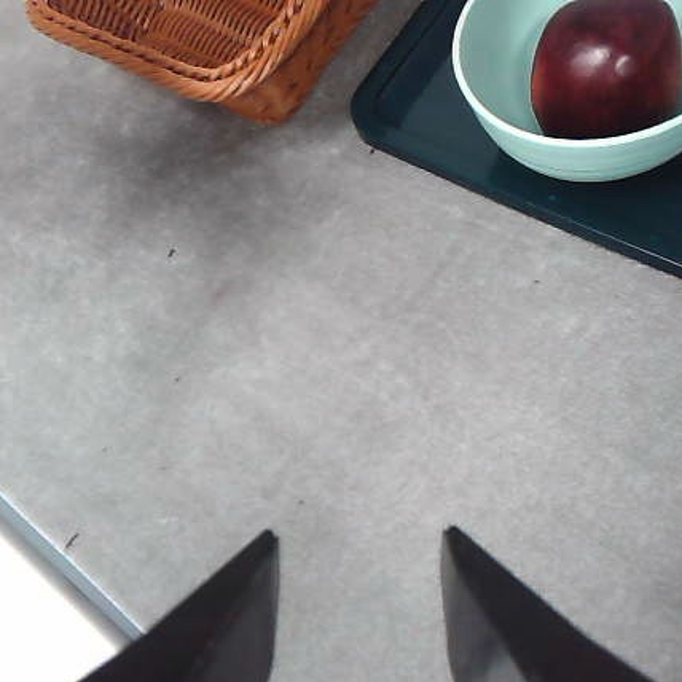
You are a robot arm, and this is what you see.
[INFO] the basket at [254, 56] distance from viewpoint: 342 millimetres
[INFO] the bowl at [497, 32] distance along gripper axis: 262 millimetres
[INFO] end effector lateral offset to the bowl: right 64 millimetres
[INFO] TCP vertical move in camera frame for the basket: up
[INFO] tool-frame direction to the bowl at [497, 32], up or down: up
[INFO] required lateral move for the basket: left
